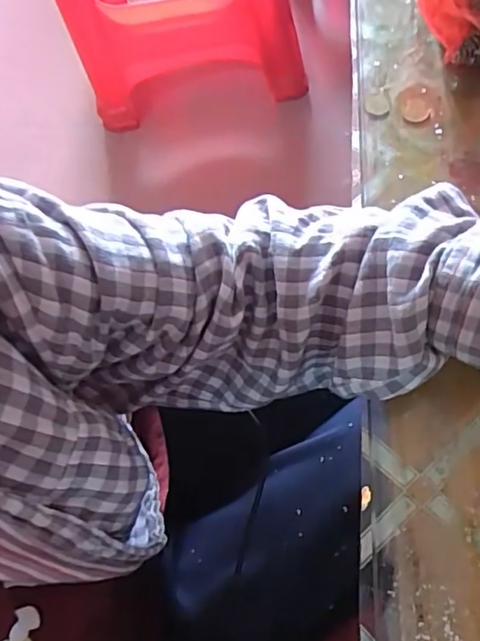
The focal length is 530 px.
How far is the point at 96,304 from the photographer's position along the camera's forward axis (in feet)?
0.869

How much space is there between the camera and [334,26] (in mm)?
1270

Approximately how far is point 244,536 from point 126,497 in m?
0.125

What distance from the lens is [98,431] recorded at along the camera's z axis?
0.282m

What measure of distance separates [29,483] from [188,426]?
0.370m

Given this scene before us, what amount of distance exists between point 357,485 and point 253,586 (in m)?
0.101

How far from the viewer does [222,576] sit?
0.370 metres

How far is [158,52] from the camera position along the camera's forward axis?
3.376 feet

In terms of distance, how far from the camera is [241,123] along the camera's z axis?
1202 mm

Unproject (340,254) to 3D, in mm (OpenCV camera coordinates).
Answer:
(56, -32, 277)

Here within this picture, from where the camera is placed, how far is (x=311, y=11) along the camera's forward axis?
1.269 metres

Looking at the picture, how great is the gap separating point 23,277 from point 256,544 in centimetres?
23.5

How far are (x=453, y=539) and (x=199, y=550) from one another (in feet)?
0.661

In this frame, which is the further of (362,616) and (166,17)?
(166,17)

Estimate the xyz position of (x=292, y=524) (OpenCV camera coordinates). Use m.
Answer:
(0.042, 0.147, 0.366)

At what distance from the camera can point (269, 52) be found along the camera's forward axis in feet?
3.492

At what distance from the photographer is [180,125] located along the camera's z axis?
125.5 centimetres

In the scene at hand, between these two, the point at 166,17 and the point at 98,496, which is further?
the point at 166,17

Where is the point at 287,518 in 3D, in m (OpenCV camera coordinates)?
(0.039, 0.144, 0.371)

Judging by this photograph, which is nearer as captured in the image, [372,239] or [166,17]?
[372,239]

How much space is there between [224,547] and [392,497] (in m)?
0.153
